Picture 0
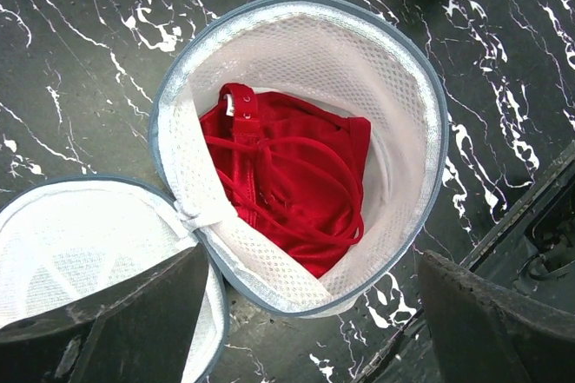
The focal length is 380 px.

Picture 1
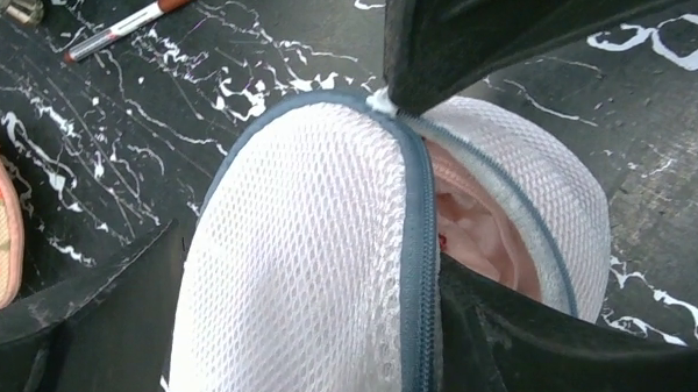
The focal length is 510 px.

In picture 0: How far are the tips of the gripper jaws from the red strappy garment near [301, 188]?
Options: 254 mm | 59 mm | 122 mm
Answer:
122 mm
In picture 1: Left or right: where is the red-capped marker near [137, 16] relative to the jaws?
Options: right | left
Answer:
left
